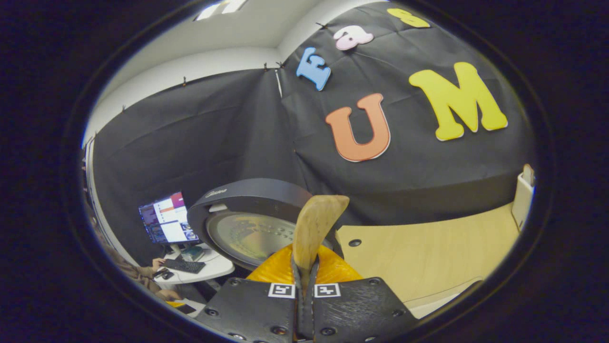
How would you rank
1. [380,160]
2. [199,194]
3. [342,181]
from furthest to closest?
[199,194] > [342,181] > [380,160]

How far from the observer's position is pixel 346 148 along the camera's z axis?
759 millimetres

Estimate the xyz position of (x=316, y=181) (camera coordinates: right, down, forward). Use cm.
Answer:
(8.5, -2.9, 100.3)

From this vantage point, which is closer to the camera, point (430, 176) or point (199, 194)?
point (430, 176)

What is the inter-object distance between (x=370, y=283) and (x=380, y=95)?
2.433ft

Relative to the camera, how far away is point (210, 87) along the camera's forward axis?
0.826m

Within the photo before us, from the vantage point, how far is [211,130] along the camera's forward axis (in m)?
0.902

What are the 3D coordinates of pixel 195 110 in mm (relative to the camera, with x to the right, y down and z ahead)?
(-839, -664, 863)

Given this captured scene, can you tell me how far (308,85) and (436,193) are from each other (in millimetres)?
987

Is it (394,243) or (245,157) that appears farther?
(245,157)

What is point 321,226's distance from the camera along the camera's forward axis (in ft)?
0.333

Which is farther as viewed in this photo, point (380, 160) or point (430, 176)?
point (380, 160)

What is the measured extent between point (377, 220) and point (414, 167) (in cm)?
37.0

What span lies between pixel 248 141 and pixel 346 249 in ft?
2.931

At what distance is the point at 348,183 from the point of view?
798 millimetres

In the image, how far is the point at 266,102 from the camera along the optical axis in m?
0.934

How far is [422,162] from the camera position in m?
0.476

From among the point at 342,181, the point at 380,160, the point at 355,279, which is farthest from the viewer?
the point at 342,181

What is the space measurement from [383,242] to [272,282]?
0.570 m

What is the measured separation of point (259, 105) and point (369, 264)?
1.189m

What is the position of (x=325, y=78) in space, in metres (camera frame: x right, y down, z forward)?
(0.130, -0.698, 0.696)

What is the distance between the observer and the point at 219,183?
96.8 centimetres

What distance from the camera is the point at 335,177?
85.9 cm
